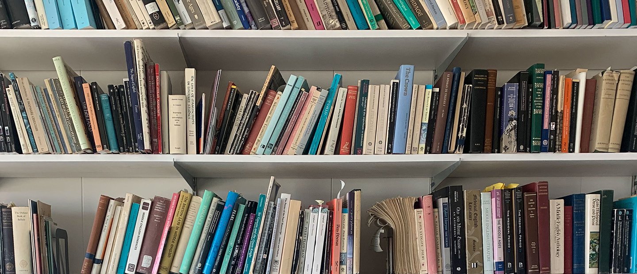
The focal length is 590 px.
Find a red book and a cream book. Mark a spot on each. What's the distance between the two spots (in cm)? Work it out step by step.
Red book: at (158, 108), depth ≈ 160.0 cm
Cream book: at (620, 109), depth ≈ 164.9 cm
Offset in the image plane ≈ 127.7 cm
Depth offset = 164.9 - 160.0 = 4.9 cm
Total distance = √(offset in the image plane² + depth offset²) = √(127.7² + 4.9²) = 127.8 cm
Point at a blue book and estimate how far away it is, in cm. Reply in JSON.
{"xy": [134, 93], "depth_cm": 158.1}
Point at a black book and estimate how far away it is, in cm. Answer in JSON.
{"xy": [476, 111], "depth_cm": 163.0}
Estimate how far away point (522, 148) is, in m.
1.63
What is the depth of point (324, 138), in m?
1.67
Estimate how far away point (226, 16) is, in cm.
164.2
